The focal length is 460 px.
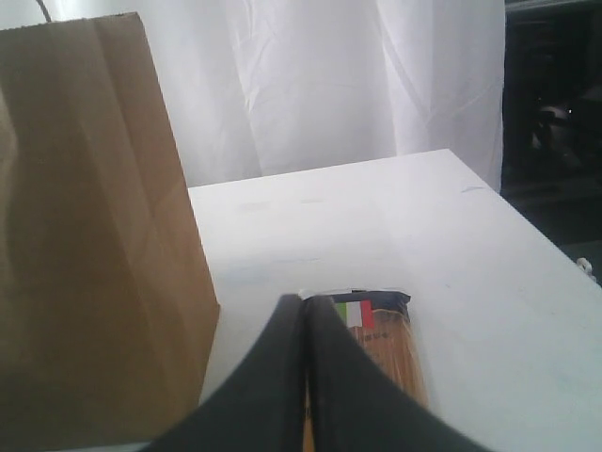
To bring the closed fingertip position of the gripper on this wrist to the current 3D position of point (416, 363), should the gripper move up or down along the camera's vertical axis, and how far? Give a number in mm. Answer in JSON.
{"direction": "down", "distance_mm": 76}

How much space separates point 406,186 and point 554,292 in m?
0.269

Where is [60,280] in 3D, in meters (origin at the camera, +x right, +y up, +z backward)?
(-0.129, -0.039, -0.253)

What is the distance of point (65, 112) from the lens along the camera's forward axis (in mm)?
222

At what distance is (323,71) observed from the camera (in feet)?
2.457

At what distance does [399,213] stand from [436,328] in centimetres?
21.3

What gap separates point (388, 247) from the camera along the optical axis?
503mm

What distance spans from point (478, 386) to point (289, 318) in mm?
273

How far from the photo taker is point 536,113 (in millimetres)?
1673

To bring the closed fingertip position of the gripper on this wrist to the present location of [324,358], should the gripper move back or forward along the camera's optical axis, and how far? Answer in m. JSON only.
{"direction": "back", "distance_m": 0.034}

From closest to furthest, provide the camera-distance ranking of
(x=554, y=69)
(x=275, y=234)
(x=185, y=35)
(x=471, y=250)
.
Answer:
(x=471, y=250) → (x=275, y=234) → (x=185, y=35) → (x=554, y=69)

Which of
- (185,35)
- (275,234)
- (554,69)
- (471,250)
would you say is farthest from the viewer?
(554,69)

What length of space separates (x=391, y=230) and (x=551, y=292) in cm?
18.1

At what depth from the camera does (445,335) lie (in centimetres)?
37.0

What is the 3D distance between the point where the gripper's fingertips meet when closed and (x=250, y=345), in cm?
28.7

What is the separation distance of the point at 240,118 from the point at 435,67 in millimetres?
329

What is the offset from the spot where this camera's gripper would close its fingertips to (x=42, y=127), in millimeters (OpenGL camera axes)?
(-123, 71, -102)

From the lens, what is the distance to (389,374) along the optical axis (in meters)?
0.319

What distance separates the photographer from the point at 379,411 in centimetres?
6.9

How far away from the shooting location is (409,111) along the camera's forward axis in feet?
2.528

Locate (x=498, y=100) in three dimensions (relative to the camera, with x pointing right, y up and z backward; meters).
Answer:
(0.324, 0.174, -0.761)

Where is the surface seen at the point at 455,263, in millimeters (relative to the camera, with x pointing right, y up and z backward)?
(154, -55, -458)

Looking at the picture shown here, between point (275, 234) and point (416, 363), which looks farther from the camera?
point (275, 234)

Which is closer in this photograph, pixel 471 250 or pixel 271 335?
pixel 271 335

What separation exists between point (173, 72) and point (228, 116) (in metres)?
0.111

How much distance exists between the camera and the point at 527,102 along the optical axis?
5.416 feet

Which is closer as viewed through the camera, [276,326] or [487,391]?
[276,326]
